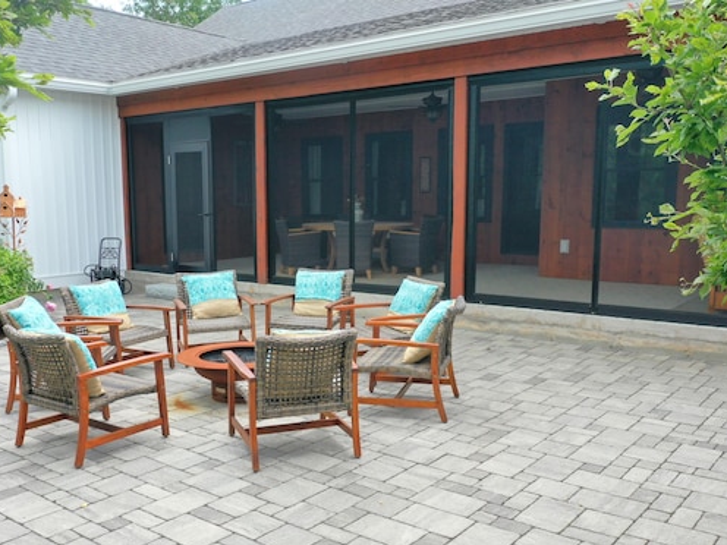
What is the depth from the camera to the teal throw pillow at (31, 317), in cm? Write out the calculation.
Edge pixels: (25, 296), (56, 334)
Actual span across the view ~ 30.8 cm
Span in the image = sqrt((56 - 25)**2 + (334 - 296)**2) = 49 px
Focal length ~ 750 px
Depth = focal length * actual span / span in the image = 750 * 30.8 / 49 = 471.4 cm
